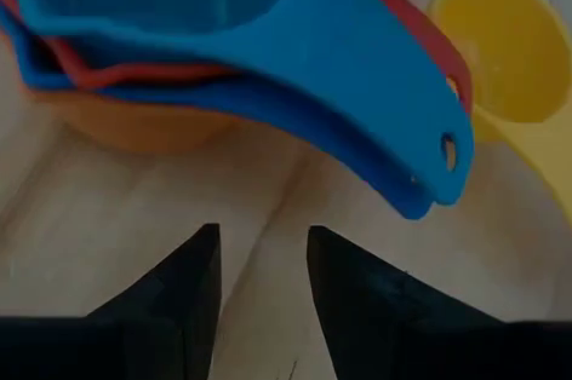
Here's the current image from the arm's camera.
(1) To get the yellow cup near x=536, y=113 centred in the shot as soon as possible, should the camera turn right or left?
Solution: right
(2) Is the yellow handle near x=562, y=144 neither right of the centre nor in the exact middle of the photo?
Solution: no
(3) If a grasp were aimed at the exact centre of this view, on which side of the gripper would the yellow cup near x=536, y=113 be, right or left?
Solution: right
